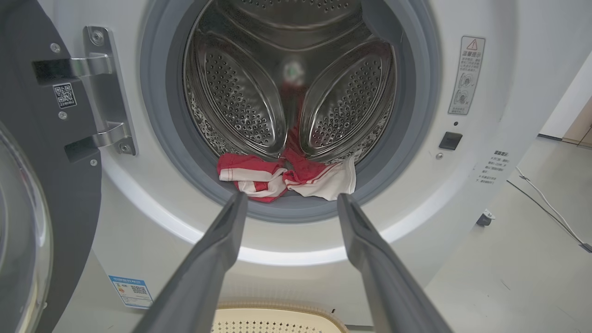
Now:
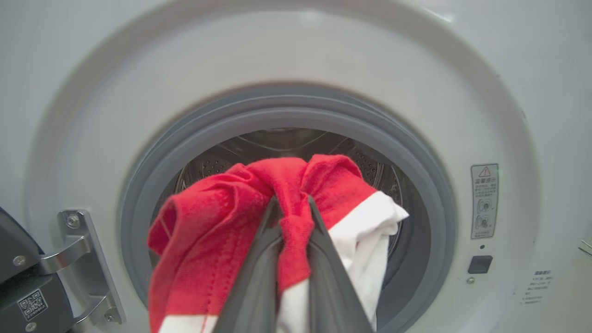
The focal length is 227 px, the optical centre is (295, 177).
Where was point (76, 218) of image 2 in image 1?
[100, 35]
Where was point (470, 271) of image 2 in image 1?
[440, 146]
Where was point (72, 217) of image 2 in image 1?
[97, 33]
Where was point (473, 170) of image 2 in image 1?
[463, 41]
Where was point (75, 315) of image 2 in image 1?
[96, 126]
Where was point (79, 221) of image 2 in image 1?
[103, 38]
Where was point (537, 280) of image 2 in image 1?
[495, 159]
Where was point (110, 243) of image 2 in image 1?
[130, 67]
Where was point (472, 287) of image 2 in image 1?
[440, 163]
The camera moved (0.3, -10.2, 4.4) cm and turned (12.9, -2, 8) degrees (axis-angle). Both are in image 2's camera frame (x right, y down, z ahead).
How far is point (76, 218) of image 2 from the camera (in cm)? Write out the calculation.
Same point in image 1: (100, 35)
Lens distortion: too large to triangulate
Depth by eye ~ 20.3 cm
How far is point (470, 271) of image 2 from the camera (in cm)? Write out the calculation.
Same point in image 1: (440, 146)
Lens distortion: small
Corrected for the turn = (440, 146) rotated by (-12.9, 2, -8) degrees = (447, 176)
Shift in y = 176 - 271 = -95 px
Pixels from centre = 176 - 177 = -1 px
Depth = (focal length * move down - pixels from centre * move ahead) / shift = (227 * (-10.2) - (-1) * 4.4) / (-95) = (-2315.4 - (-4.4)) / (-95) = -2311 / (-95) = 24.3 cm
